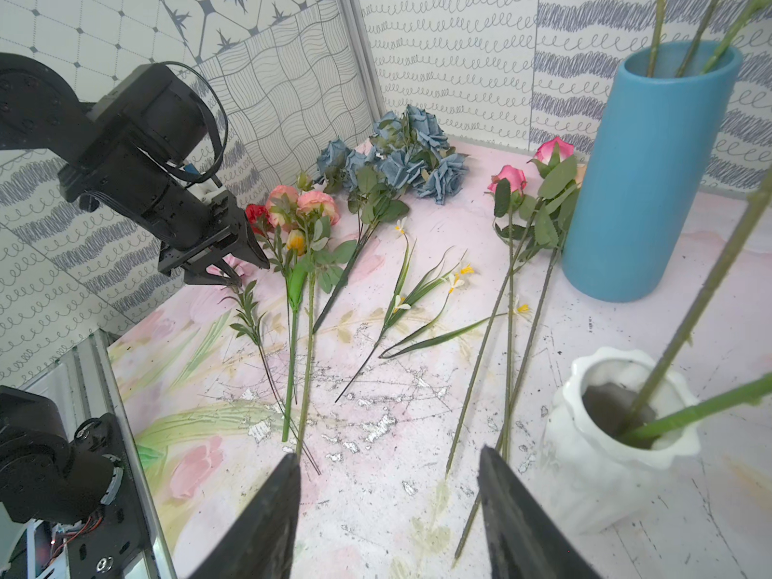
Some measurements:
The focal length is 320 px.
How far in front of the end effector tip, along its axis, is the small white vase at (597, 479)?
3.6 cm
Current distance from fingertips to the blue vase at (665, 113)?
29.0 cm
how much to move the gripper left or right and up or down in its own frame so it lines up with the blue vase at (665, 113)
Right 19.7 cm and up 8.6 cm
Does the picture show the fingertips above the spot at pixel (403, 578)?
Yes
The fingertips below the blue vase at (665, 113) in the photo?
Yes
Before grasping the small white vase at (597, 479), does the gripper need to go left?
No
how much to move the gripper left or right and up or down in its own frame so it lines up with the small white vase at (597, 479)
Right 9.9 cm and down 5.7 cm
